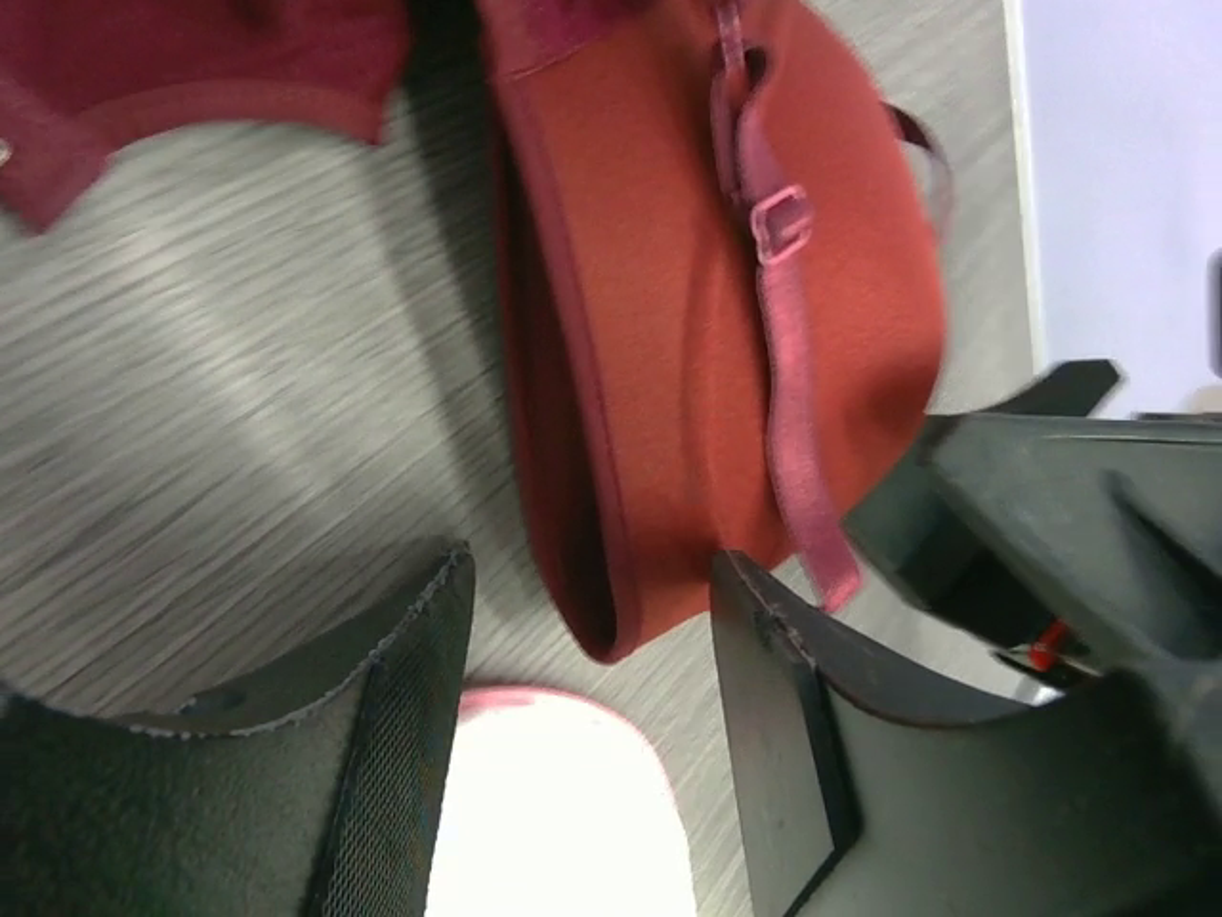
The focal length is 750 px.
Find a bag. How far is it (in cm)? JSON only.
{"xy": [722, 291], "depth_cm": 13.3}
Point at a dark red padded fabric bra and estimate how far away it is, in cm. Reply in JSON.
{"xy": [100, 75], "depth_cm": 9.7}
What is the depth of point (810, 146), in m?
0.135
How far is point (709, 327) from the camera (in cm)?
13.4
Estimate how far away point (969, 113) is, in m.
0.282
